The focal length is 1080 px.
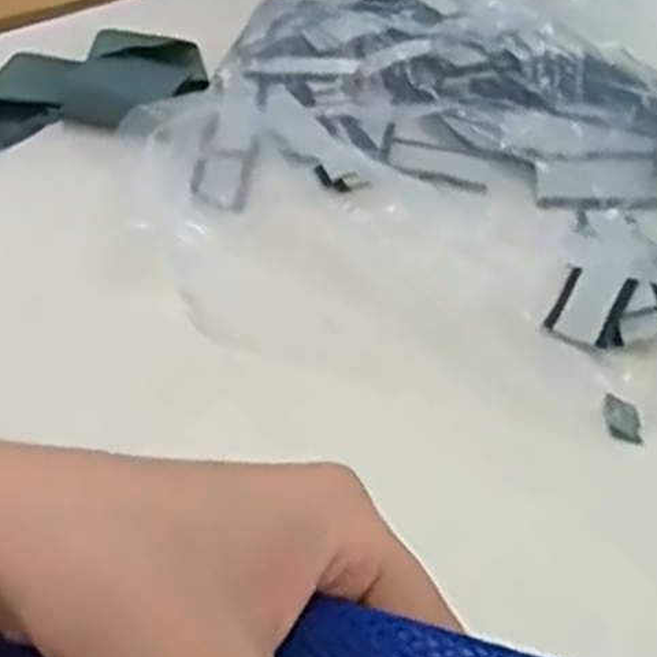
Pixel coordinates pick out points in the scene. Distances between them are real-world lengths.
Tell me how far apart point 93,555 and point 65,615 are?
0.014 m

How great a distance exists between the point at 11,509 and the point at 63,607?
0.024 meters

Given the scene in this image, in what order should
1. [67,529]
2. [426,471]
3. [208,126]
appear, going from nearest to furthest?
[67,529]
[426,471]
[208,126]

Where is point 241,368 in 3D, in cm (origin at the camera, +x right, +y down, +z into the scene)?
(-3.5, 1.6, 44.0)

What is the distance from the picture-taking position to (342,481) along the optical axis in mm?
275

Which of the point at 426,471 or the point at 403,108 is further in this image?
the point at 403,108

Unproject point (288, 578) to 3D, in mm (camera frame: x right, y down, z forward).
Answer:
(-10, 57, 257)

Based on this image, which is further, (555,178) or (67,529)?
(555,178)

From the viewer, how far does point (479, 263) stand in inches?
18.49

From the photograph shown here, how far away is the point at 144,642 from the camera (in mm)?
238

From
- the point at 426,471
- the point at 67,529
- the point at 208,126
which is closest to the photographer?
the point at 67,529

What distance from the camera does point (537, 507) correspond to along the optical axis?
42.2cm

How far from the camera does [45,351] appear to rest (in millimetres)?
432

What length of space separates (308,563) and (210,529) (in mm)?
25

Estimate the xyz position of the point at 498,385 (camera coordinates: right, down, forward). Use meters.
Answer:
(0.066, 0.021, 0.439)

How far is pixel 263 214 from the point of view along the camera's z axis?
0.476m

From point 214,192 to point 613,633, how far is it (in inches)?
9.25

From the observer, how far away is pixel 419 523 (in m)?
0.422

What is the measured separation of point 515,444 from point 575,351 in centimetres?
4.6

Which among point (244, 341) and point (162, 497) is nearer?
point (162, 497)

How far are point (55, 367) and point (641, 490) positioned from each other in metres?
0.226

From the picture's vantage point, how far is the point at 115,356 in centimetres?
43.6

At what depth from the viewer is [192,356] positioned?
1.441ft
